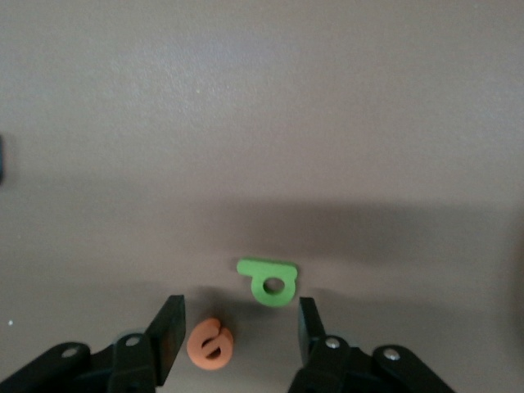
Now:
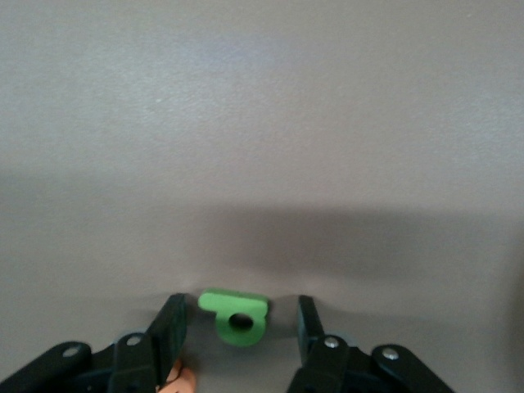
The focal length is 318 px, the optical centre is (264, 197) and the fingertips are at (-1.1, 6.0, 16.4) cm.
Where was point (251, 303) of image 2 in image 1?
[282, 268]
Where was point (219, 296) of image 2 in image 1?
[254, 263]
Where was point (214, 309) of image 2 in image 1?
[251, 274]
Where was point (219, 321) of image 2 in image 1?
[254, 284]
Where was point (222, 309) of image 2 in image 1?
[257, 274]
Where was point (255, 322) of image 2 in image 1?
[286, 285]
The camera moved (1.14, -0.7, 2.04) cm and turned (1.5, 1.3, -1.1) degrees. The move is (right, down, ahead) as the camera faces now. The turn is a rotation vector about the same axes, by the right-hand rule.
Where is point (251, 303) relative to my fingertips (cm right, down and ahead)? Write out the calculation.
In image 1: (282, 268)
Lens distortion: small
With the camera's turn undone = (282, 268) rotated by (-1.5, -1.3, 1.1) degrees = (273, 277)
Shift in y = 277 - 303 = -26 px
Pixels from centre = 277 - 197 = 80 px
Depth = (focal length · move down - pixels from centre · move ahead) / shift = (318 · (-0.7) - 80 · 2.04) / (-26) = (-222.6 - 163.2) / (-26) = -385.8 / (-26) = 14.8 cm
Right of the camera = (x - centre x) · depth / focal length = (251 - 264) · 14.8 / 318 = -0.6 cm
Down from the camera = (y - centre y) · depth / focal length = (303 - 197) · 14.8 / 318 = 4.9 cm
From the fingertips = (right, down, depth) - fingertips = (-0.6, 4.9, 14.8) - (-1.1, 6.0, 16.4) = (0.5, -1.1, -1.6) cm
Would closing now pinch that exact spot? maybe
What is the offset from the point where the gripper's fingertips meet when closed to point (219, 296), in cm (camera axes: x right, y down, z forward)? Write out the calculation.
In image 1: (254, 263)
Lens distortion: small
With the camera's turn undone = (254, 263) rotated by (-1.5, -1.3, 1.1) degrees = (245, 272)
Shift in x = 245 - 219 = 26 px
Pixels from centre = 245 - 264 = -19 px
Depth = (focal length · move right - pixels from centre · move ahead) / shift = (318 · 1.14 - (-19) · 2.04) / 26 = (362.52 - (-38.76)) / 26 = 401.28 / 26 = 15.4 cm
Right of the camera = (x - centre x) · depth / focal length = (219 - 264) · 15.4 / 318 = -2.2 cm
Down from the camera = (y - centre y) · depth / focal length = (296 - 197) · 15.4 / 318 = 4.8 cm
From the fingertips = (right, down, depth) - fingertips = (-2.2, 4.8, 15.4) - (-1.1, 6.0, 16.4) = (-1.1, -1.2, -1.0) cm
Would closing now pinch that exact spot? maybe
